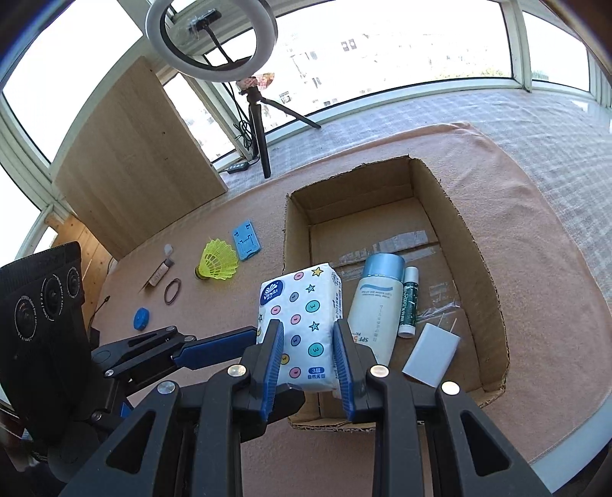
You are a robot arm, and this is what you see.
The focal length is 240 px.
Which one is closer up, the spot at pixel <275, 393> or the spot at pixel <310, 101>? the spot at pixel <275, 393>
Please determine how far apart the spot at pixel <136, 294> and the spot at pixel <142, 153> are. approximately 13.2 inches
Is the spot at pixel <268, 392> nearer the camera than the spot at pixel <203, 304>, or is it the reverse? the spot at pixel <268, 392>
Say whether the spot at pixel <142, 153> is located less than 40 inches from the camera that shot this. yes
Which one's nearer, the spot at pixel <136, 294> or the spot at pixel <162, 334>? the spot at pixel <162, 334>
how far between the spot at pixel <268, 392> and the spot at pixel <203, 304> approximately 11.9 inches
